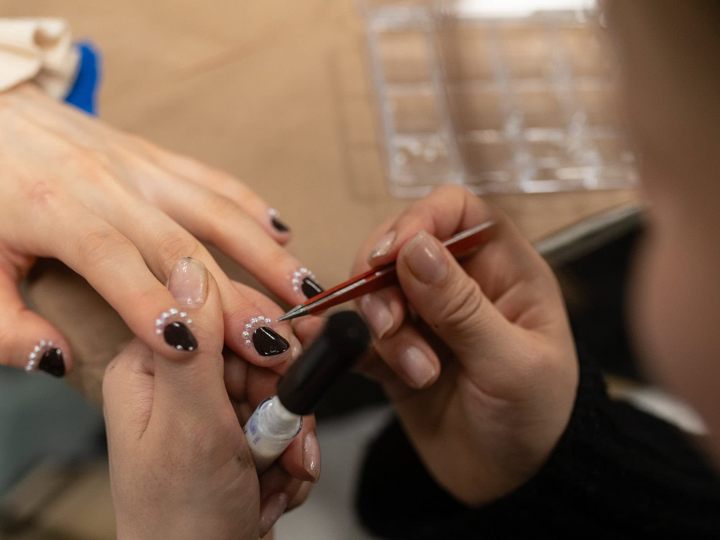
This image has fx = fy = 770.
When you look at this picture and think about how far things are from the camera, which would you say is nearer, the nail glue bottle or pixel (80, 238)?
the nail glue bottle
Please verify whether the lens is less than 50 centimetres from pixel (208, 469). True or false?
true
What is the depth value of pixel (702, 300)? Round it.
approx. 23 centimetres
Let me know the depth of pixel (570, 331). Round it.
approx. 40 centimetres
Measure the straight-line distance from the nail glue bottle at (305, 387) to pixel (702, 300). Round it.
approx. 13 centimetres
